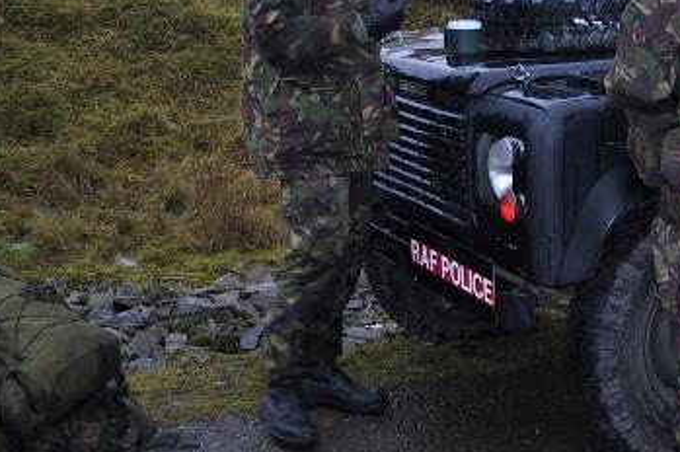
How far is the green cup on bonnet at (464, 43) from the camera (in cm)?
439.5
